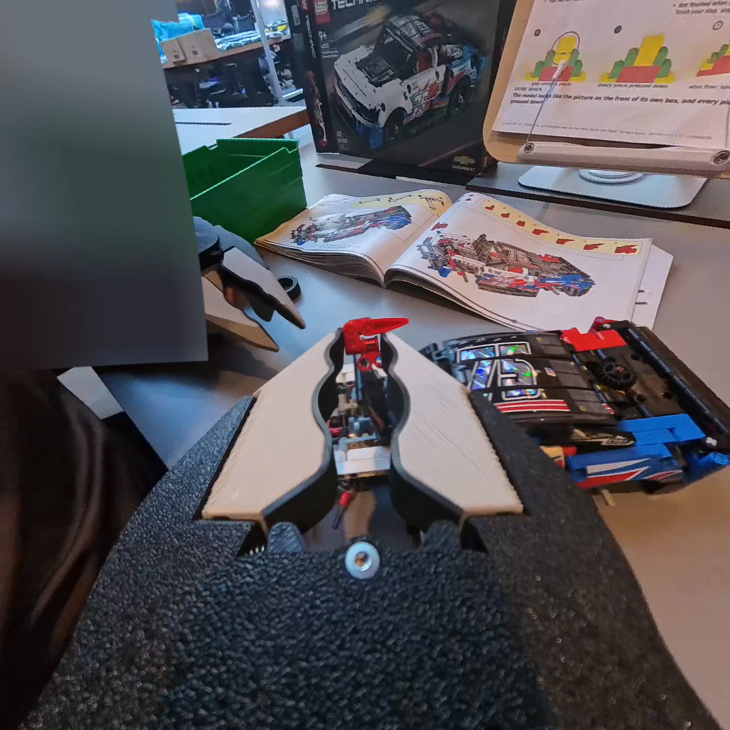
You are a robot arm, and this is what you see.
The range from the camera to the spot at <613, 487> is 19.5 centimeters.
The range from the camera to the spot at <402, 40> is 50.4 centimeters.
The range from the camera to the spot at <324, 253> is 40.9 centimeters.
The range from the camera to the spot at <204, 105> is 309.4 centimeters.
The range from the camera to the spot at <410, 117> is 57.4 centimeters.
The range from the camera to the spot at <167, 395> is 31.9 centimeters.
